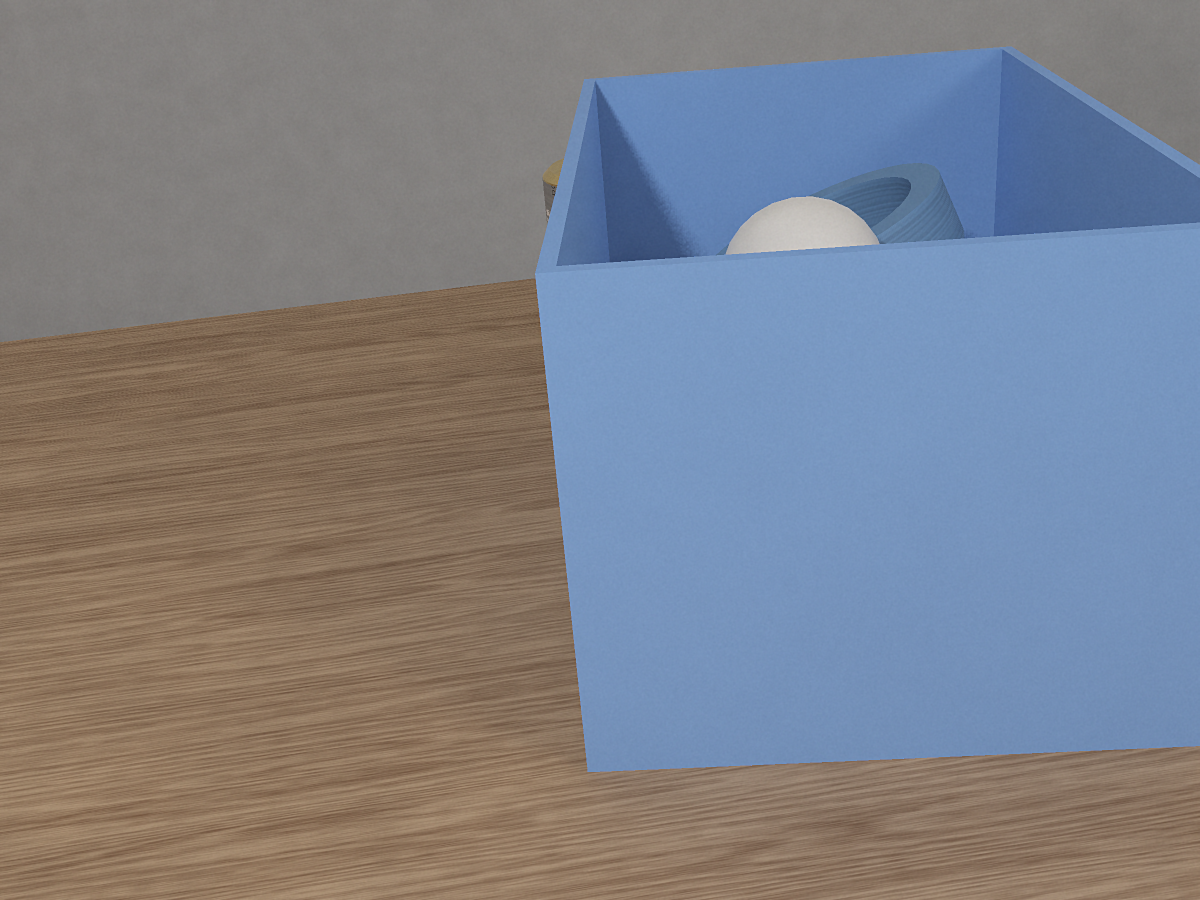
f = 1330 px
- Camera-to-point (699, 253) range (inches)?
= 26.1
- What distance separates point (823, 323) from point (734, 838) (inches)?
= 6.2
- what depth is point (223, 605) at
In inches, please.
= 21.7
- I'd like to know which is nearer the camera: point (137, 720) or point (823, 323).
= point (823, 323)
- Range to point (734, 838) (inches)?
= 15.8
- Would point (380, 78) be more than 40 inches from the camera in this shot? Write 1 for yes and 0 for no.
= 1
